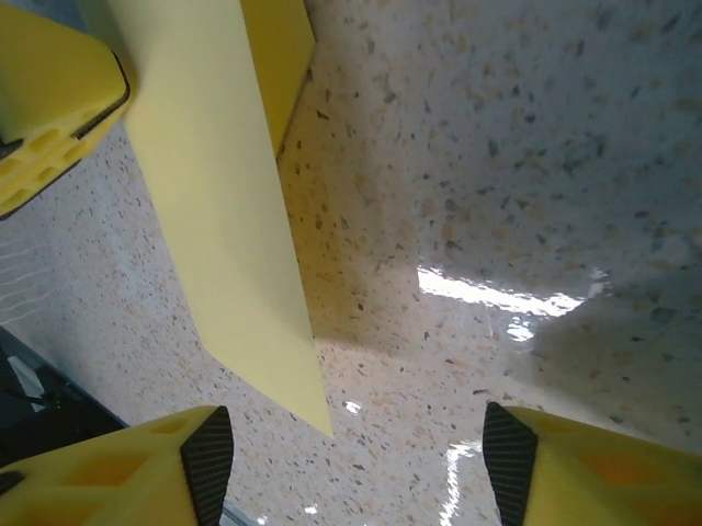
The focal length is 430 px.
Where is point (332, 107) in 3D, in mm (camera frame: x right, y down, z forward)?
(-5, -40, 107)

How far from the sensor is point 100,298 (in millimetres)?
272

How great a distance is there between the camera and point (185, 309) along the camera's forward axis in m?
0.202

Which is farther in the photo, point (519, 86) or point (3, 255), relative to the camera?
point (3, 255)

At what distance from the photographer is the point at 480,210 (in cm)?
9.3

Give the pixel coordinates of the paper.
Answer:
[219,197]

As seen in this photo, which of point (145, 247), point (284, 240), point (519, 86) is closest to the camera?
point (519, 86)

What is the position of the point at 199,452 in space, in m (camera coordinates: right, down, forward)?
(-0.027, 0.033, 0.076)

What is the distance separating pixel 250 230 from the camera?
11.7cm

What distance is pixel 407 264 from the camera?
0.364 feet

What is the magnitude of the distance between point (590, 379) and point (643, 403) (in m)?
0.010

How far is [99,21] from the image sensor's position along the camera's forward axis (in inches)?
5.07

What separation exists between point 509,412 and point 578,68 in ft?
0.208

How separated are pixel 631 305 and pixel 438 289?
0.041 meters

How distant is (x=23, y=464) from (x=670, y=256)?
0.113 metres

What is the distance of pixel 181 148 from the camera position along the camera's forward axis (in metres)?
0.126

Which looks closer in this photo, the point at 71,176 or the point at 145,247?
the point at 145,247

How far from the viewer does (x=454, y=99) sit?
3.45 inches
